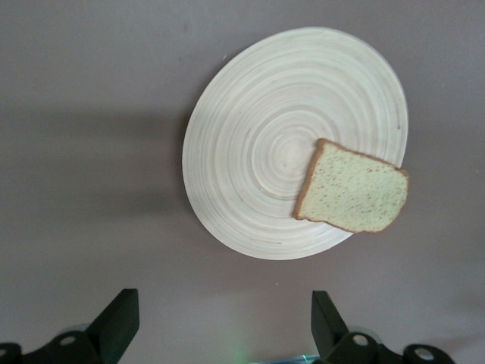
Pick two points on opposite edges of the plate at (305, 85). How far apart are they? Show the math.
Actual span ≈ 29.9 cm
Opposite edges: (222, 241), (363, 42)
Span in pixels = √((363 - 222)² + (241 - 42)²) = 244 px
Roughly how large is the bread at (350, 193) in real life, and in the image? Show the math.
Actual span ≈ 14.2 cm
Opposite edges: (306, 177), (399, 211)
Span in pixels = √((399 - 306)² + (211 - 177)²) = 99 px
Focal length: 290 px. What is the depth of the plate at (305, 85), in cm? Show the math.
Depth = focal length · actual span / span in pixels = 290 · 29.9 / 244 = 35.5 cm
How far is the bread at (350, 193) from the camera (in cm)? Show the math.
Depth = focal length · actual span / span in pixels = 290 · 14.2 / 99 = 41.6 cm
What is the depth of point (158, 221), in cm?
39.5
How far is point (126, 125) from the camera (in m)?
0.336
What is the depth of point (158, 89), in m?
0.330
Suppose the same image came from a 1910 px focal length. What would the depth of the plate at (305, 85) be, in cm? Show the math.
Depth = focal length · actual span / span in pixels = 1910 · 29.9 / 244 = 234.1 cm
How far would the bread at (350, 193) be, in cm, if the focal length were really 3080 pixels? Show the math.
Depth = focal length · actual span / span in pixels = 3080 · 14.2 / 99 = 441.8 cm
